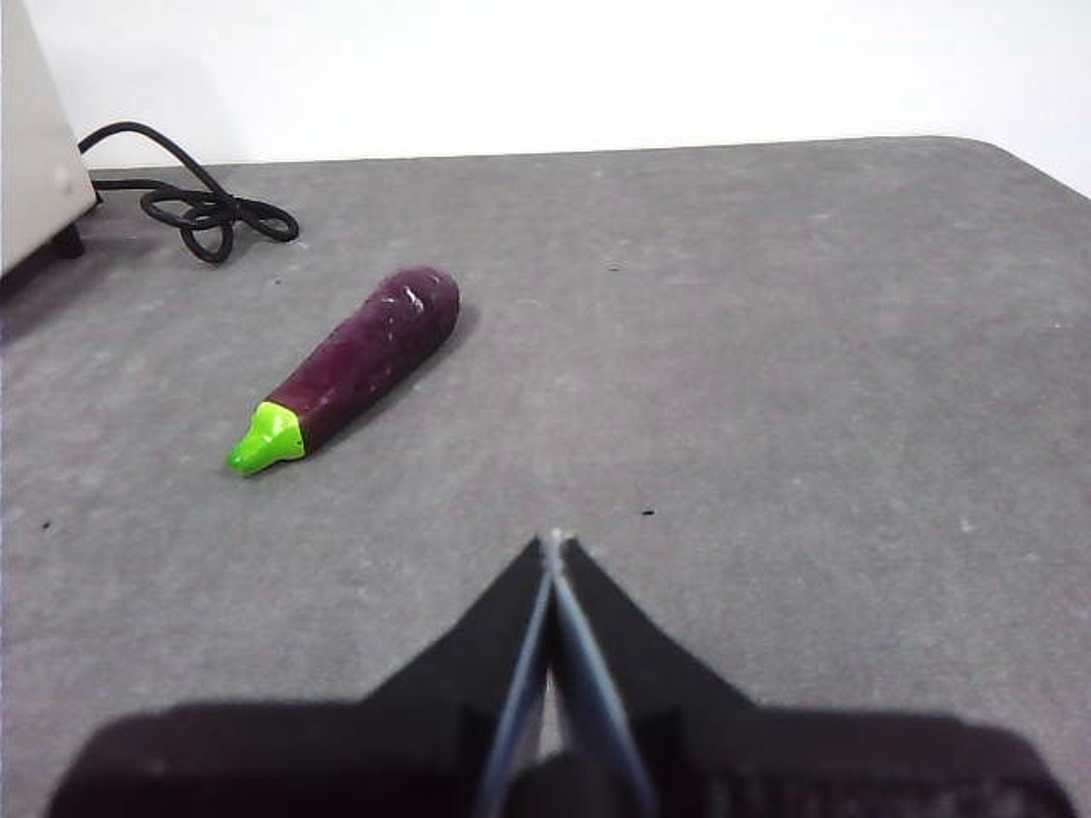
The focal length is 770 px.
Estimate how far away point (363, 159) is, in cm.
74.5
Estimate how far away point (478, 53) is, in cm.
70.0
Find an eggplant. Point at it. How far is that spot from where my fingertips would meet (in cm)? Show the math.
Where the fingertips would meet: pixel (559, 554), depth ≈ 13.4 cm
Eggplant: pixel (403, 322), depth ≈ 38.7 cm
Ahead = object depth − fingertip depth = 38.7 − 13.4 = 25.3 cm
Right of the fingertips ≈ -7.9 cm
Down from the fingertips ≈ -6.8 cm
Distance = √(ahead² + right² + down²) = √(25.3² + (-7.9)² + (-6.8)²) = 27.4 cm
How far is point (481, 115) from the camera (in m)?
0.733
